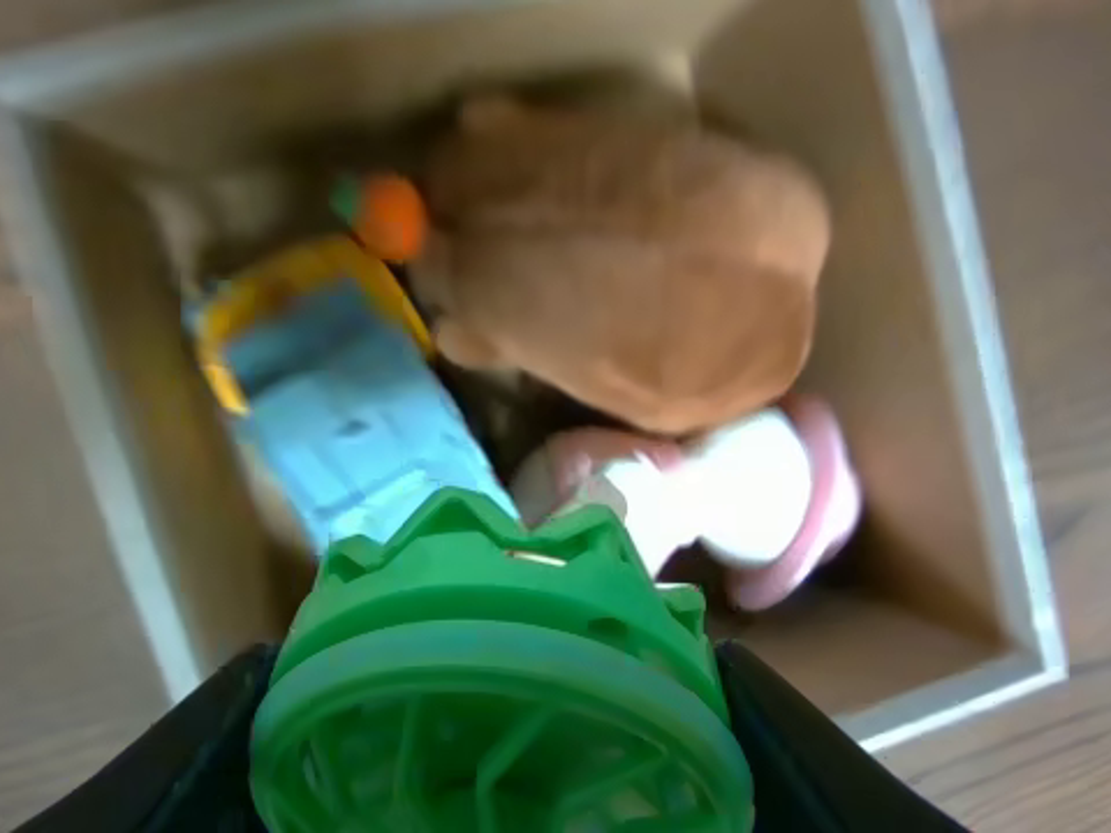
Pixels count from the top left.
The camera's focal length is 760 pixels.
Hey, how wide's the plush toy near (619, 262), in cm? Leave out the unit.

9.8

